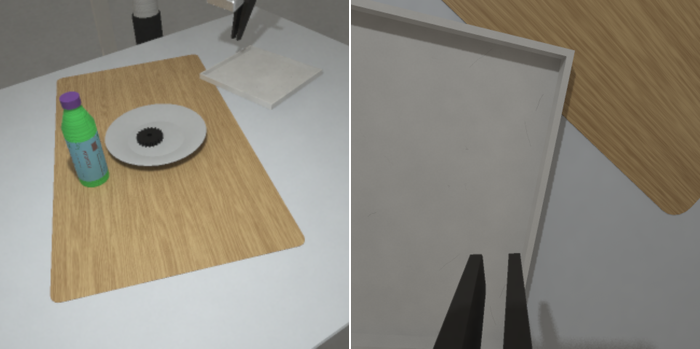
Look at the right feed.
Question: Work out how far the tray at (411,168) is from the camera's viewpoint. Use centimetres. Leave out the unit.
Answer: 16.2

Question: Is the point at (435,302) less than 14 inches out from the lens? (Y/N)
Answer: Y

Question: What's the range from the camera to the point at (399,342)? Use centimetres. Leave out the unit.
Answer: 17.7

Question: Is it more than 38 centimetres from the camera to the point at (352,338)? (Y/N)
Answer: N

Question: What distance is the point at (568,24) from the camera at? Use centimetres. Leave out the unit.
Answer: 16.1

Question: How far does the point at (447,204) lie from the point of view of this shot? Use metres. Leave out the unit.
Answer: 0.169

